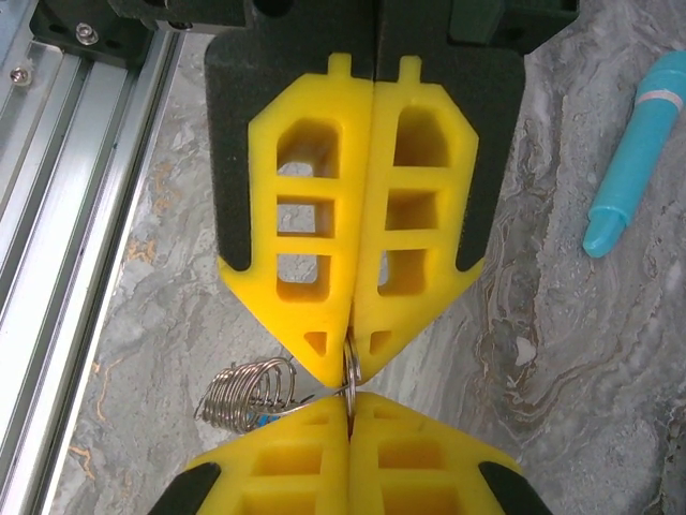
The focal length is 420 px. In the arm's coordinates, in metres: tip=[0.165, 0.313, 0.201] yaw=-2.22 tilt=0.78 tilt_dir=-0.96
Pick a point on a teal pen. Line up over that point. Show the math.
Teal pen: pixel (660, 96)
Where the gripper would land: (265, 397)
Gap right in the picture: about 0.341 m
Gap up in the picture: about 0.252 m
Picture right, in the arm's axes = (cos(yaw), sin(yaw)) = (cos(-2.22), sin(-2.22)) = (-0.605, -0.797)
Picture up, in the arm's axes = (-sin(yaw), cos(yaw)) = (0.797, -0.605)
Move = gap right * picture right + gap up * picture up = 0.341 * (-0.605, -0.797) + 0.252 * (0.797, -0.605) = (-0.005, -0.424) m
New position = tip + move = (0.165, 0.313) + (-0.005, -0.424) = (0.160, -0.111) m
Distance to move = sqrt((-0.005)^2 + (-0.424)^2) = 0.424 m
Lined up to begin with (within 0.02 m)? 0.424 >= 0.02, so no
